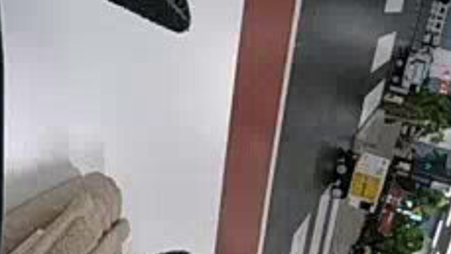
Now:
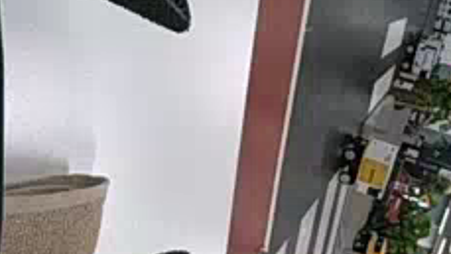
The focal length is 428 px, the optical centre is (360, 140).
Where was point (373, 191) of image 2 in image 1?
[365, 205]
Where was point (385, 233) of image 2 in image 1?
[378, 247]
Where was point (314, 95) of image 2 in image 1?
[304, 110]
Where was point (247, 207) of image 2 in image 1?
[238, 223]
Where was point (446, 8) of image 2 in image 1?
[434, 23]
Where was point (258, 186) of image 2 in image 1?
[249, 201]
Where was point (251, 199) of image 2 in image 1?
[242, 215]
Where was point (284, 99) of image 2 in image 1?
[274, 114]
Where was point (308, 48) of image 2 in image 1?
[297, 63]
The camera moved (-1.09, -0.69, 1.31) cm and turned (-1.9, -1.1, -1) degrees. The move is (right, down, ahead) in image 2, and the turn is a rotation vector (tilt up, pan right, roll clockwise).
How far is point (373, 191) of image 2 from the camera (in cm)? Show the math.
Same point in image 1: (365, 205)
Lens distortion: small
Corrected for the turn = (365, 205) rotated by (1.9, 1.1, 1) degrees = (372, 191)
Disparity in x = 372 − 373 = -1 px, too small to triangulate
Estimated depth ≈ 585.1 cm
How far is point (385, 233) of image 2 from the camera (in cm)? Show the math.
Same point in image 1: (378, 247)
Lens distortion: small
Corrected for the turn = (378, 247) rotated by (1.9, 1.1, 1) degrees = (384, 232)
Disparity in x = 384 − 385 = -1 px, too small to triangulate
Estimated depth ≈ 1022.1 cm
